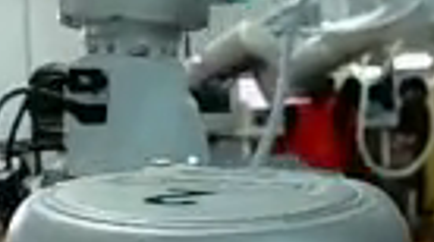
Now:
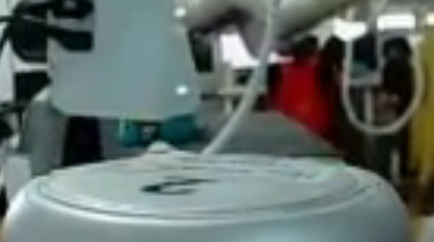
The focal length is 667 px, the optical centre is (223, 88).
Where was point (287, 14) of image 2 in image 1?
[302, 62]
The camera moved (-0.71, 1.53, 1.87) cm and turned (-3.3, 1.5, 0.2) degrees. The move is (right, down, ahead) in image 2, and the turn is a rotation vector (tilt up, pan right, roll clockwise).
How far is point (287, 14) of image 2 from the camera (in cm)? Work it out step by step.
In image 1: (302, 62)
Lens distortion: small
Corrected for the turn = (302, 62) rotated by (3.3, -1.5, -0.2) degrees = (284, 23)
Shift in y = 23 - 14 = 9 px, too small to triangulate
Depth ≈ 151.3 cm
